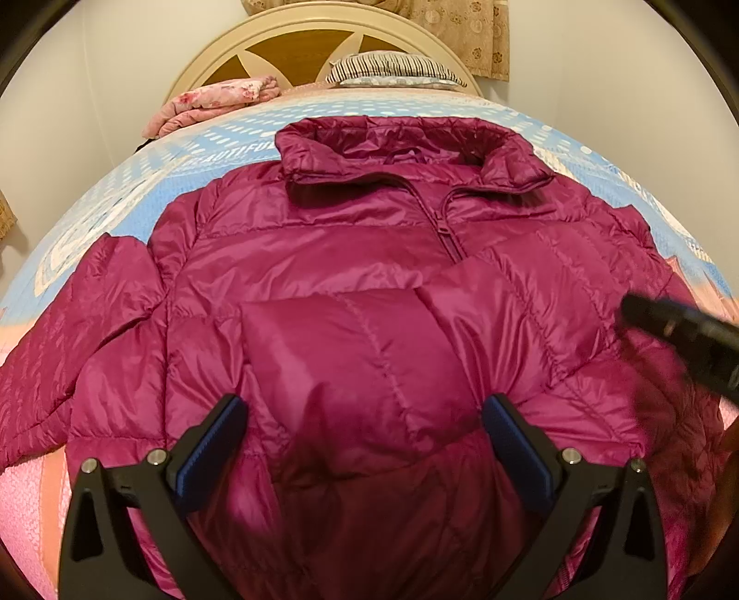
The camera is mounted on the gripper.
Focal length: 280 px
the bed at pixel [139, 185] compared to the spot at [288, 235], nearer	the spot at [288, 235]
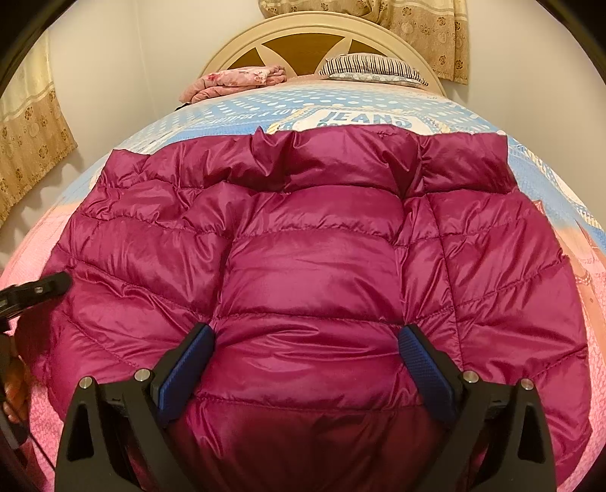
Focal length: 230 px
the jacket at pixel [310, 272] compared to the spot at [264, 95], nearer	the jacket at pixel [310, 272]
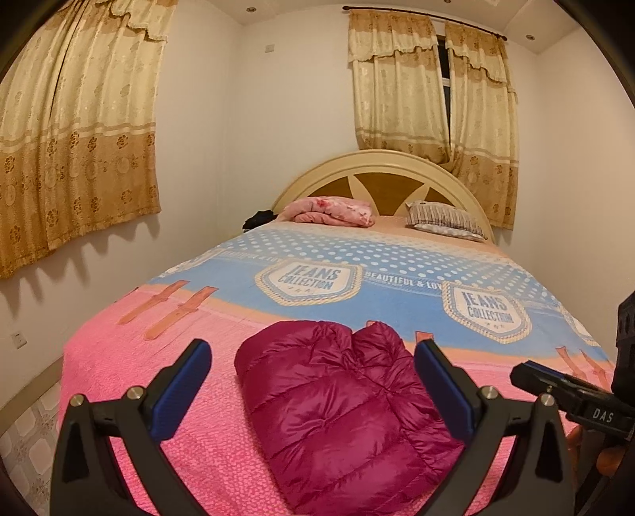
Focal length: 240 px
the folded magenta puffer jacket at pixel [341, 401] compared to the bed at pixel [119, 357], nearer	the folded magenta puffer jacket
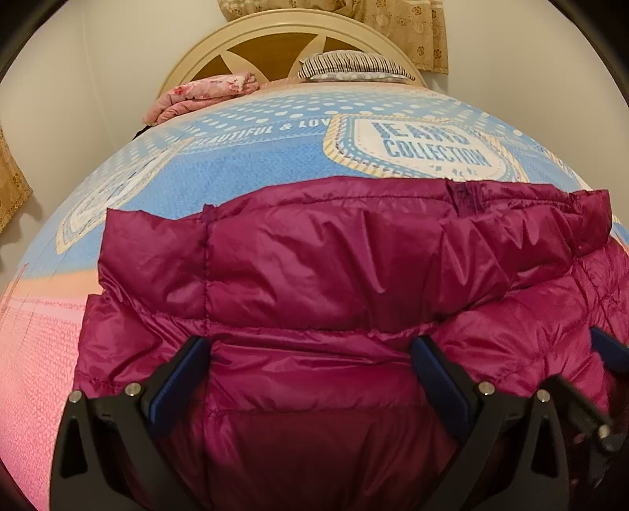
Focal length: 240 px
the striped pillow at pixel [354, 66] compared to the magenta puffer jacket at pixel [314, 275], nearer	the magenta puffer jacket
